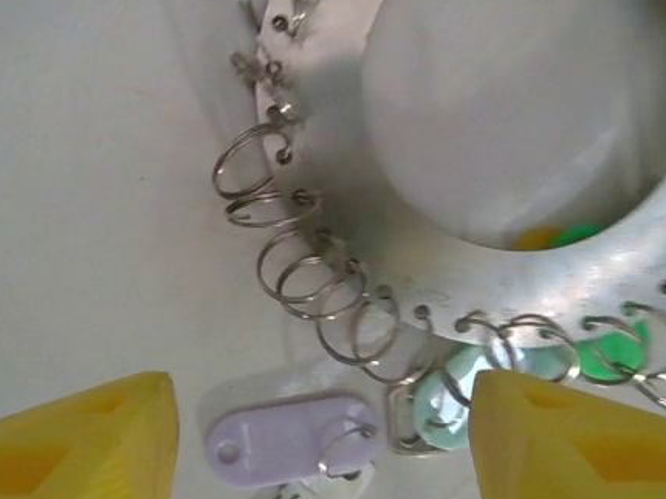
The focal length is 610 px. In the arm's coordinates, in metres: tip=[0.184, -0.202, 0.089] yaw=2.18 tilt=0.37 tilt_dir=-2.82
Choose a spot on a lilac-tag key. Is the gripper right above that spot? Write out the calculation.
Lilac-tag key: pixel (279, 437)
Spot straight below the gripper: (293, 278)
Offset right in the picture ≈ -0.005 m
Offset up in the picture ≈ -0.045 m
Picture right, in the arm's axes = (cos(yaw), sin(yaw)) = (cos(2.18), sin(2.18)) = (-0.572, 0.820)
Picture up, in the arm's axes = (-sin(yaw), cos(yaw)) = (-0.820, -0.572)
Move = offset right × picture right + offset up × picture up = -0.005 × (-0.572, 0.820) + (-0.045) × (-0.820, -0.572) = (0.040, 0.022) m
Target = tip + move = (0.184, -0.202) + (0.040, 0.022) = (0.224, -0.180) m
Length of the move = √(0.040² + 0.022²) = 0.046 m
Lined up (within 0.02 m)? 0.046 ≥ 0.02, so no
